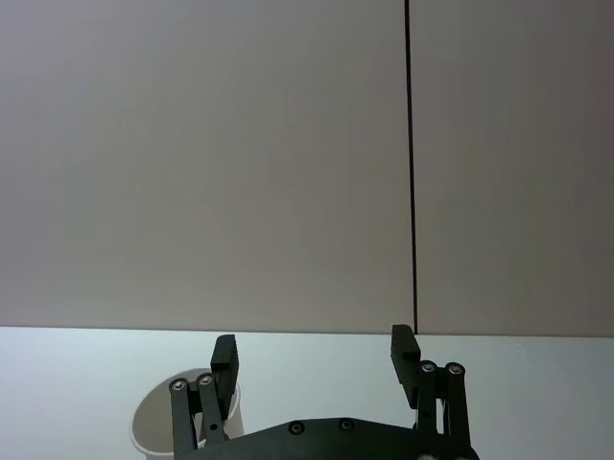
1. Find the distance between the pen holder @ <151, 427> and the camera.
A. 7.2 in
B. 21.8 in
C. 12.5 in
C. 12.5 in
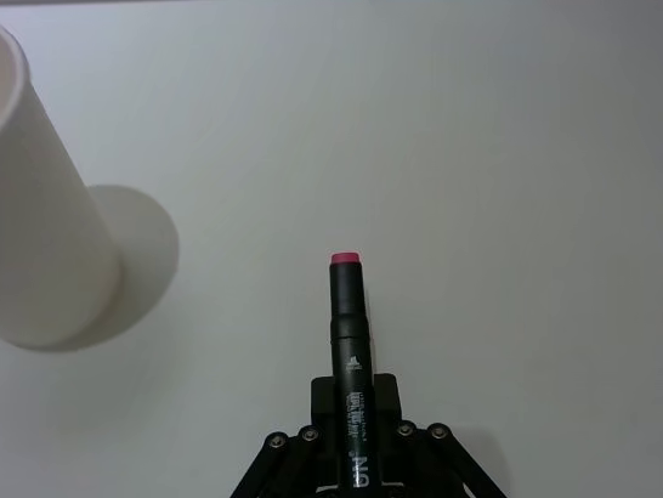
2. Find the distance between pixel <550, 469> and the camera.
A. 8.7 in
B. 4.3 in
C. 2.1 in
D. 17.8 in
A. 8.7 in
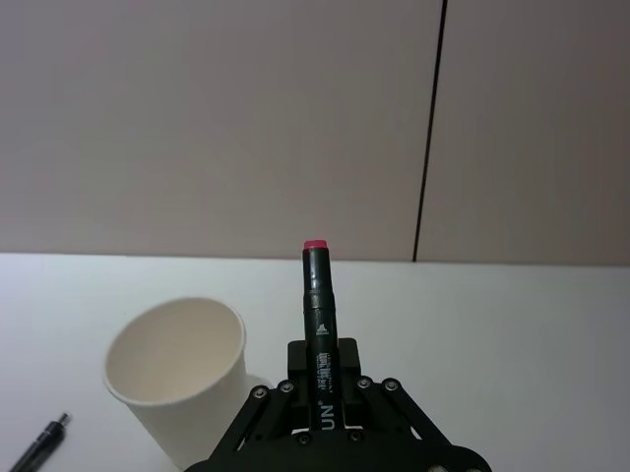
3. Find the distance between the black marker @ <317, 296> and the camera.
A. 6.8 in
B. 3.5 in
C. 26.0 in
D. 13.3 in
A. 6.8 in
